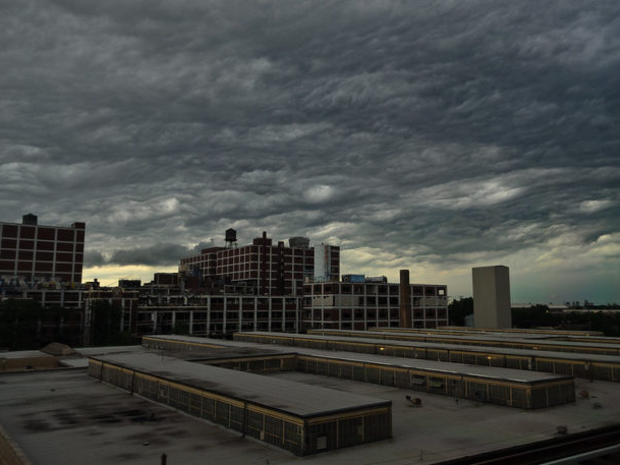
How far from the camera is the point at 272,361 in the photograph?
67.6m

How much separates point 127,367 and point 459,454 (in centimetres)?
3742

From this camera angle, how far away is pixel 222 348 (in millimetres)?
79060

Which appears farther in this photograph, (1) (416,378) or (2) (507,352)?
(2) (507,352)

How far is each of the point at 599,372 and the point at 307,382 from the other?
117 ft

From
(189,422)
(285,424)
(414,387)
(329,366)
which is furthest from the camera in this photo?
(329,366)

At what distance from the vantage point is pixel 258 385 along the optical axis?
140 ft

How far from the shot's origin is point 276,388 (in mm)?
41223

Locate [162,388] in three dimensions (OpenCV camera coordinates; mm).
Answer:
(-14286, 15115, 46907)

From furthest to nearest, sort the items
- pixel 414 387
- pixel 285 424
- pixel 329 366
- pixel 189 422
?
pixel 329 366 > pixel 414 387 > pixel 189 422 > pixel 285 424

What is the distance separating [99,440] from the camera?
34.8m

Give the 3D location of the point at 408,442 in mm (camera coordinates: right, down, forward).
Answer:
(7154, 15222, 35012)

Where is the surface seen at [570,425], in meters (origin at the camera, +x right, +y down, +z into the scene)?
(21.39, 15.91, 39.59)

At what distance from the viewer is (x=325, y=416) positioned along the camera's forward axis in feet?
107

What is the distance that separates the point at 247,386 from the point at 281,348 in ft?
120

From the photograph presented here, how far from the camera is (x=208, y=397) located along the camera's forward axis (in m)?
40.2

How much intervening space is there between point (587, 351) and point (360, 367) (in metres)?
38.5

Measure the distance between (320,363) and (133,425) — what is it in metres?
31.0

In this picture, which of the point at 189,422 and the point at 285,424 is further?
the point at 189,422

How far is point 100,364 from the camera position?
2440 inches

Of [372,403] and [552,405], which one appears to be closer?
[372,403]

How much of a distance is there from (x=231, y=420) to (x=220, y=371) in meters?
13.0

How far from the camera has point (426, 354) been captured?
71.0 m
